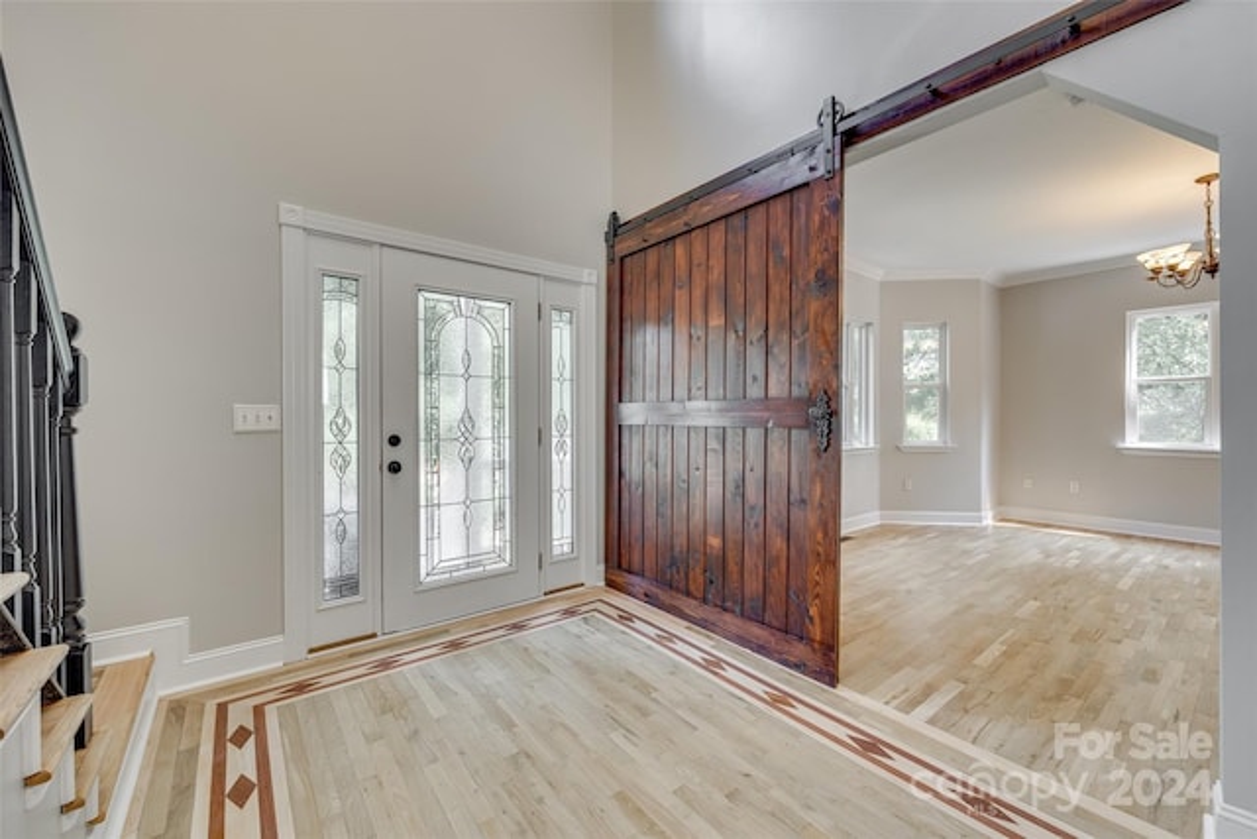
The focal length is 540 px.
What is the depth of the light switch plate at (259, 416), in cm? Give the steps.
Edge pixels: (232, 418), (281, 418)
Physical size ≈ 21.5 cm
Size in the image = 281 − 232 = 49 px
Depth = focal length × physical size / size in the image = 540 × 21.5 / 49 = 236.9 cm
